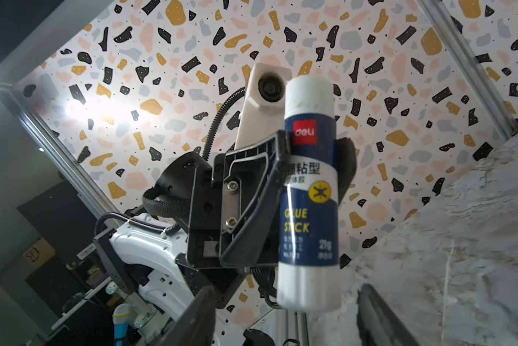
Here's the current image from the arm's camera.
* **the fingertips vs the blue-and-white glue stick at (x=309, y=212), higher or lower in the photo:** Lower.
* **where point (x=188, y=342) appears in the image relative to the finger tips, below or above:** Below.
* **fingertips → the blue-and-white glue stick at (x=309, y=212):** 3 cm.
